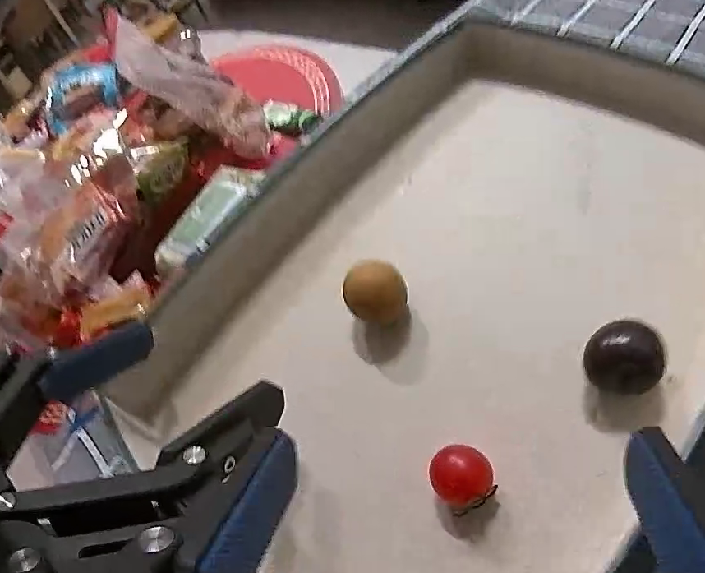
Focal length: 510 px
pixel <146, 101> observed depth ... 79.8 centimetres
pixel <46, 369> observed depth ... 17.8 centimetres
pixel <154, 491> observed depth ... 11.9 centimetres
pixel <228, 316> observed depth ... 24.8 centimetres
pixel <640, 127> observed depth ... 21.2 centimetres
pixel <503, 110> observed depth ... 25.3 centimetres
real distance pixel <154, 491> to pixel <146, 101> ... 83.7 centimetres
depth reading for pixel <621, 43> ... 25.7 centimetres
